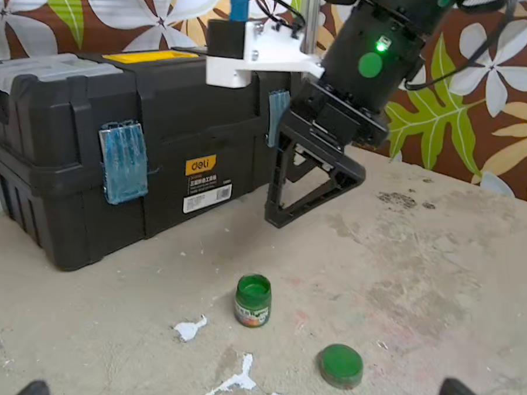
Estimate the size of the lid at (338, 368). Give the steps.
Physical size ≈ 3.4 cm
Opposite edges: (326, 380), (356, 351)
Size in pixels = √((356 − 326)² + (380 − 351)²) = 42 px
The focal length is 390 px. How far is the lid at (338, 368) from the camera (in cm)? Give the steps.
Depth = focal length × physical size ÷ size in pixels = 390 × 3.4 ÷ 42 = 31.6 cm
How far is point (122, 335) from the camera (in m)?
0.343
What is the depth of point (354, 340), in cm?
35.1
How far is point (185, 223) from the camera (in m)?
0.513
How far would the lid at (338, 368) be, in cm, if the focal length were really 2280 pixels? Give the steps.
Depth = focal length × physical size ÷ size in pixels = 2280 × 3.4 ÷ 42 = 184.6 cm
